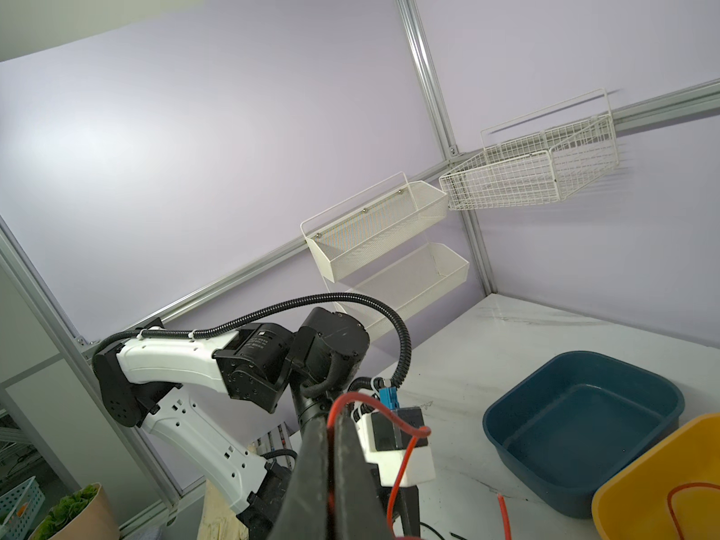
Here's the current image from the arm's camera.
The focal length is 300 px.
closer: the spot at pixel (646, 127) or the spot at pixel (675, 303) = the spot at pixel (646, 127)
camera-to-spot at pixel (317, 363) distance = 30 cm
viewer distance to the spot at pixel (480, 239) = 96 cm
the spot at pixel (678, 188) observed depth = 54 cm
